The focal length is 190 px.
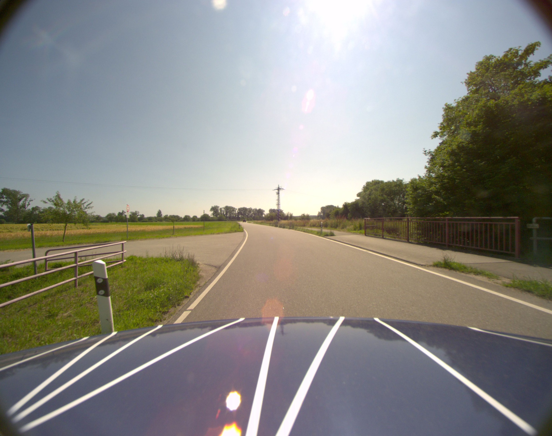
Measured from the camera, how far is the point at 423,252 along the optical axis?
25.6 ft

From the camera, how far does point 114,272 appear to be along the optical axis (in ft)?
21.3

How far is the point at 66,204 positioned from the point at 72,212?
1.04m

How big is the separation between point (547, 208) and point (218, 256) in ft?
43.7

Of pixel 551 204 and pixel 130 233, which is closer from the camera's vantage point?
pixel 551 204

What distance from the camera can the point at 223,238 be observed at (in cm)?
1669

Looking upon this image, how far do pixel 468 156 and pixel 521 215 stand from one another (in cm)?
296

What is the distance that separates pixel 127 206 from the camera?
15889 millimetres

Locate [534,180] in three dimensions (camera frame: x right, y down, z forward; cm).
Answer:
(977, -149, 736)

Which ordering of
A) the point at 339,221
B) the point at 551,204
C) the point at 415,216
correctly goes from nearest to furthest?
1. the point at 551,204
2. the point at 415,216
3. the point at 339,221

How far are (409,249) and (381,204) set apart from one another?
58.0 metres

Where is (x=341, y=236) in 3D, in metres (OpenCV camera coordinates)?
(4.98, 1.24, 14.94)

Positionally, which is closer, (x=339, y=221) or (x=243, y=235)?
(x=243, y=235)

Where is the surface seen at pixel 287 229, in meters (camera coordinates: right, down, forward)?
(1.46, 1.29, 28.02)

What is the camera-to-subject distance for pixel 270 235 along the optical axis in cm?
1845

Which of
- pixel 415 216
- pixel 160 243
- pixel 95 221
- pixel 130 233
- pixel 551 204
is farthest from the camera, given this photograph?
pixel 130 233

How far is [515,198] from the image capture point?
7.28m

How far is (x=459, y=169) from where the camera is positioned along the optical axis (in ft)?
27.0

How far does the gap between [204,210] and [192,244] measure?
2338cm

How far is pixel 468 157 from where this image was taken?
844cm

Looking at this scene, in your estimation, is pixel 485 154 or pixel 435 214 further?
pixel 435 214

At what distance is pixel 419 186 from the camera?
33.1 feet

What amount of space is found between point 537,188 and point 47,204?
30313 millimetres
